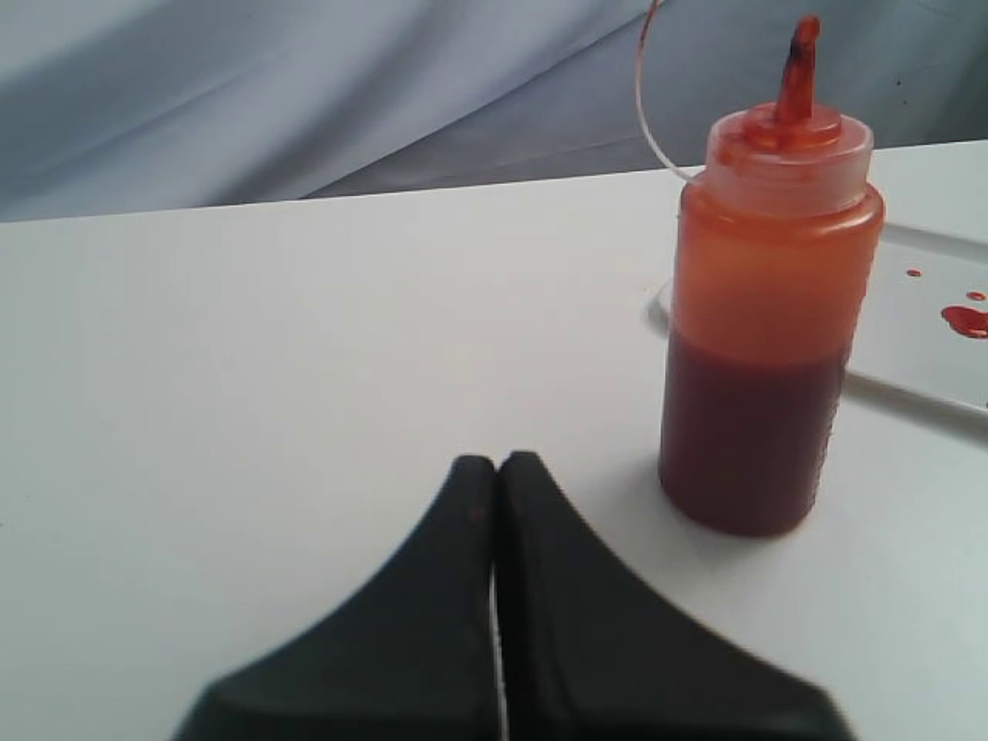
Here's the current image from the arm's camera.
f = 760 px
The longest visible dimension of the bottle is 0.191 m.
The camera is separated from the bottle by 0.267 m.
